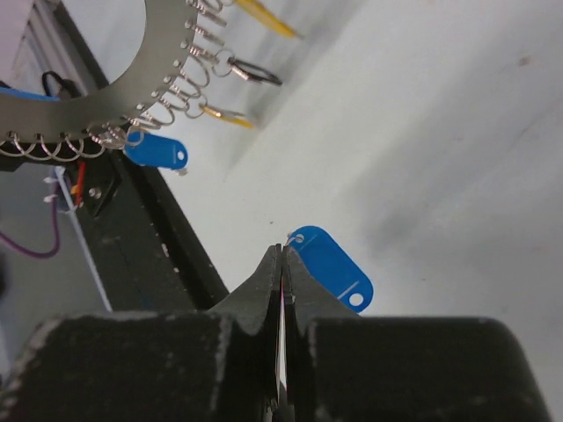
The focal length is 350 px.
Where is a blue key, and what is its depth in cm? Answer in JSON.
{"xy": [329, 264], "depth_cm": 15.3}
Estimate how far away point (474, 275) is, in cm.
18.5
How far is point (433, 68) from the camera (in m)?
0.200
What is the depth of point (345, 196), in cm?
23.0
